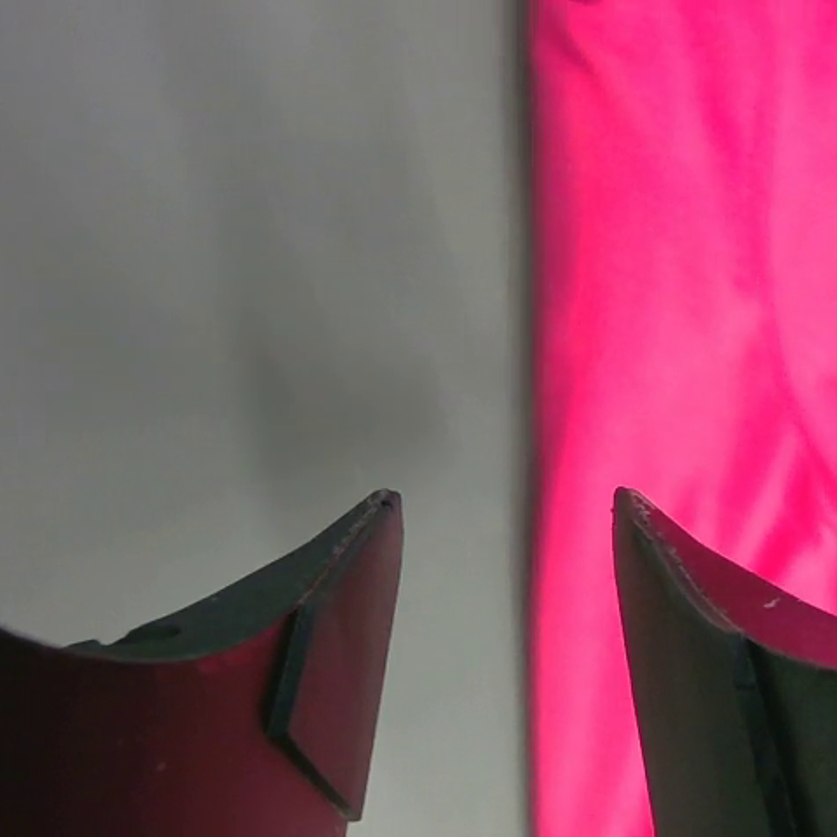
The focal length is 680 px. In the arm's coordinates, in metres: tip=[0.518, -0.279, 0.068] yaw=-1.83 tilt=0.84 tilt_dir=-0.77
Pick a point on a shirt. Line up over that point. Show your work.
Shirt: at (754, 262)
Where the gripper would land: (443, 474)
Offset right in the picture ~ 0.093 m
Offset up in the picture ~ 0.056 m
Picture right, in the arm's axes = (cos(yaw), sin(yaw)) = (cos(-1.83), sin(-1.83)) = (-0.256, -0.967)
Picture up, in the arm's axes = (-sin(yaw), cos(yaw)) = (0.967, -0.256)
Move = offset right * picture right + offset up * picture up = 0.093 * (-0.256, -0.967) + 0.056 * (0.967, -0.256) = (0.030, -0.104) m
Target = tip + move = (0.518, -0.279) + (0.030, -0.104) = (0.548, -0.383) m
Distance to move = sqrt(0.030**2 + (-0.104)**2) = 0.108 m
Already lined up (within 0.02 m)? 0.108 >= 0.02, so no
